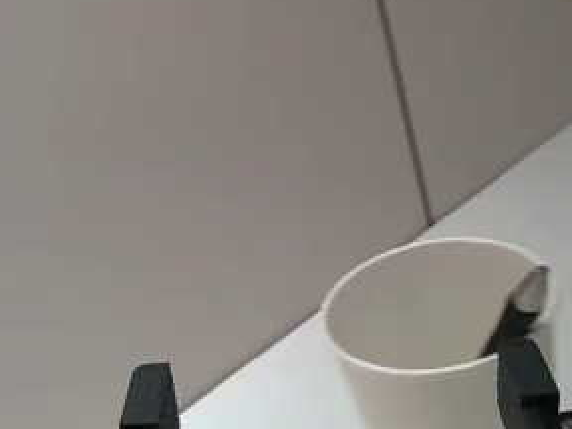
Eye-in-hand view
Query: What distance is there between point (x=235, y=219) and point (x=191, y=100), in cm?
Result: roughly 7.8cm
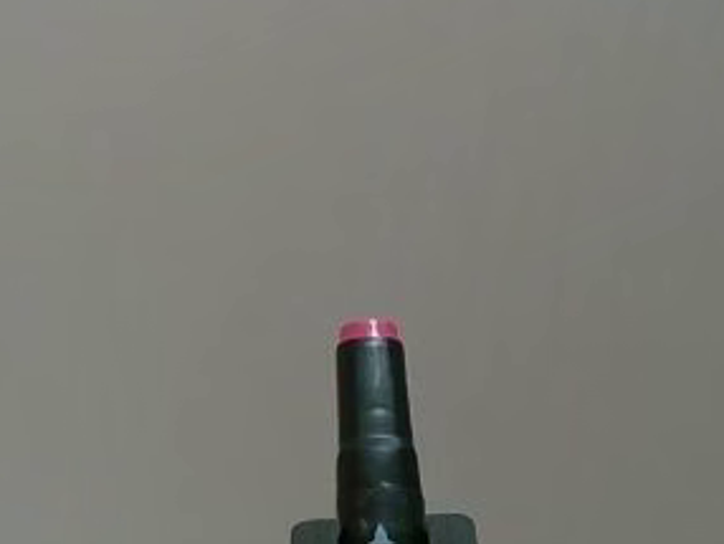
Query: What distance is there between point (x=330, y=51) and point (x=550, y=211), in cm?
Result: roughly 8.7cm
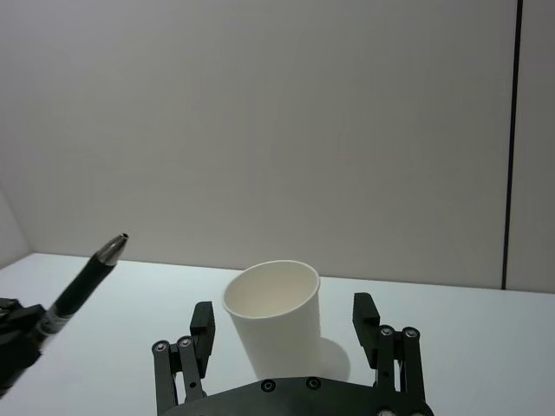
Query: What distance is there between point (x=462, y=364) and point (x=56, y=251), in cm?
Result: roughly 83.0cm
